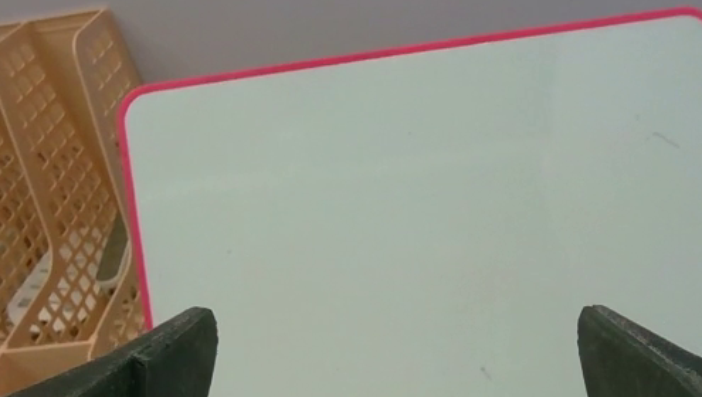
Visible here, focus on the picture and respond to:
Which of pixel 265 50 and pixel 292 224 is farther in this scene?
pixel 265 50

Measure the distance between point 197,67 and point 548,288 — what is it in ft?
1.40

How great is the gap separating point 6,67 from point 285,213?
1.122 ft

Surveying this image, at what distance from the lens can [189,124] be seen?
43.8 centimetres

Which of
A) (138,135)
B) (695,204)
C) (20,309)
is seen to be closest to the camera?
(695,204)

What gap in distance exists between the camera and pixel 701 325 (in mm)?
388

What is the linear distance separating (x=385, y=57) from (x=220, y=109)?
0.12m

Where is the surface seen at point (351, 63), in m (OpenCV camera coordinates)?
(0.001, -0.090, 0.423)

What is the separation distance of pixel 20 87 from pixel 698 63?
1.896ft

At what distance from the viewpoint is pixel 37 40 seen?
0.63m

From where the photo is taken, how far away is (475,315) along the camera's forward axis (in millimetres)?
409

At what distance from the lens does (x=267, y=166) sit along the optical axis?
0.43m

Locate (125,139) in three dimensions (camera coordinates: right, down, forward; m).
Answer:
(-0.155, -0.040, 0.445)

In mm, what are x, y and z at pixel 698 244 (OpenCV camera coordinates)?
(231, 30, 390)

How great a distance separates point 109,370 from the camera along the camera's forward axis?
0.10m

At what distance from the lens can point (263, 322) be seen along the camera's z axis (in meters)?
0.43

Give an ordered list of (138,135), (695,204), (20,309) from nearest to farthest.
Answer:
(695,204), (138,135), (20,309)

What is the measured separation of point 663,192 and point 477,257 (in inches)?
5.13

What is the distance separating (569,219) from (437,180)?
0.301 ft

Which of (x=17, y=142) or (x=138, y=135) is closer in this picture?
(x=138, y=135)

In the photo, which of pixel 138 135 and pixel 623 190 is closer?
pixel 623 190

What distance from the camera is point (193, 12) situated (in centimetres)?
62.2

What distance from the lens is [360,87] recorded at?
1.383 feet
